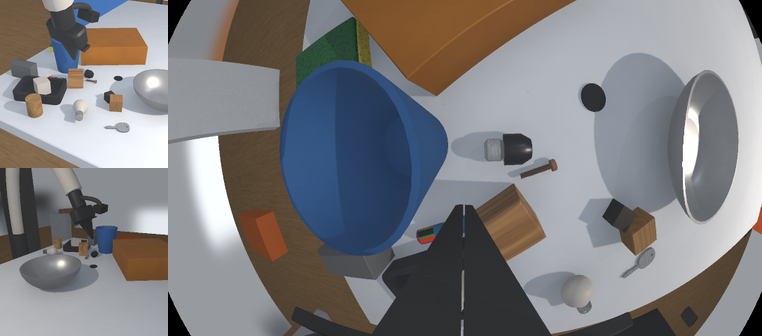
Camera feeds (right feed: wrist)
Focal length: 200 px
How far is the bulb seen at (578, 293) from the cube seen at (619, 216)?
Approx. 8 cm
Between the cup seen at (358, 156) and the coin seen at (593, 97), how far is it?
Approx. 19 cm
Work out how far the cube seen at (619, 216) is from the camera's viewpoint.
Approx. 13 cm
Looking at this photo, what's the depth of the bulb seen at (578, 293)?
Approx. 14 cm
Quick one: depth of the plug seen at (510, 149)?
Approx. 13 cm
